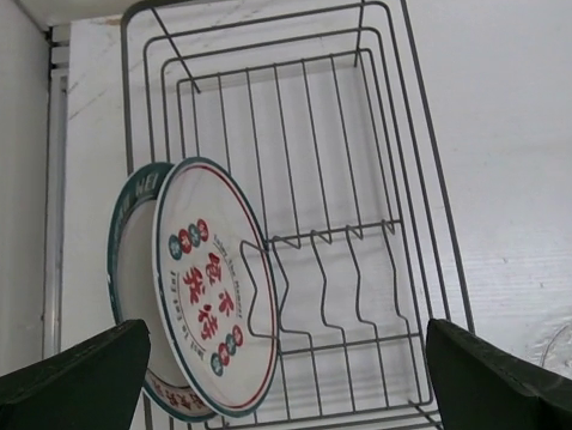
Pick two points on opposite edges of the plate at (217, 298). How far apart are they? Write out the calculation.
Physical size ≈ 18.8 cm
Edges: (200, 158), (229, 414)
Size in pixels = √((229 - 200)² + (414 - 158)²) = 258 px
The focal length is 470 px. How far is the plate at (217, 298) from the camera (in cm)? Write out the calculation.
Distance from the camera = focal length × physical size / size in pixels = 470 × 18.8 / 258 = 34.2 cm
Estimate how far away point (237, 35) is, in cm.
51.9
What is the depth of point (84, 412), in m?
0.11
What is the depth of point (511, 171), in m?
0.47
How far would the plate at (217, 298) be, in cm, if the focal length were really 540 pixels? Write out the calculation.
Distance from the camera = focal length × physical size / size in pixels = 540 × 18.8 / 258 = 39.3 cm
